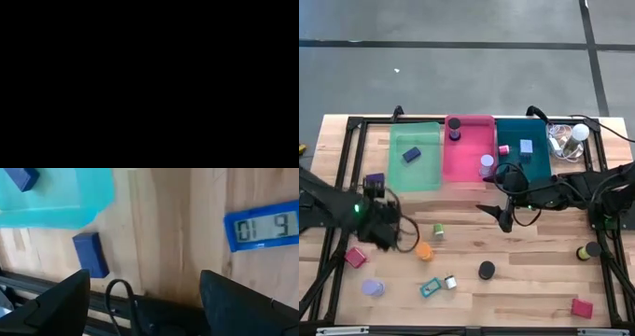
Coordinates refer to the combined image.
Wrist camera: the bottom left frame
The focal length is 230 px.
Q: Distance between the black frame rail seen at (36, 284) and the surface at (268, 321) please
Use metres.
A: Roughly 0.393 metres.
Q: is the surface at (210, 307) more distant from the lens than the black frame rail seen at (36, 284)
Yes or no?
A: No
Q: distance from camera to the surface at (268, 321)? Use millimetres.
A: I'd say 67 millimetres.
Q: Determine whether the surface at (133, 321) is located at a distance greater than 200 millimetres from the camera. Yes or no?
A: Yes
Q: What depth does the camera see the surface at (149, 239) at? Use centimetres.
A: I'd say 27.8 centimetres.
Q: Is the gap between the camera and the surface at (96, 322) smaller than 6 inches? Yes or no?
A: No
